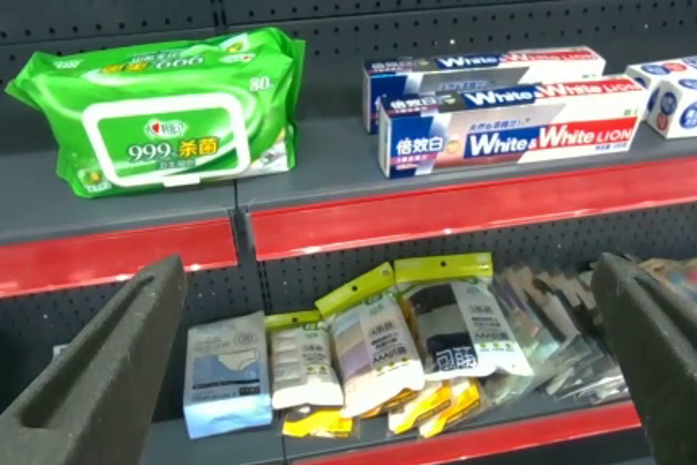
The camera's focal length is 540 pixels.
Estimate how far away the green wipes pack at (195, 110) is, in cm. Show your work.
Real span ~ 18.0 cm
Edges: (50, 127), (295, 99)
Span in pixels = sqrt((295 - 50)**2 + (127 - 99)**2) = 247 px
Depth = focal length * real span / span in pixels = 540 * 18.0 / 247 = 39.4 cm
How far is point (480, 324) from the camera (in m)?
0.72
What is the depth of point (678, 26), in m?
0.67
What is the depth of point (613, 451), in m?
1.01
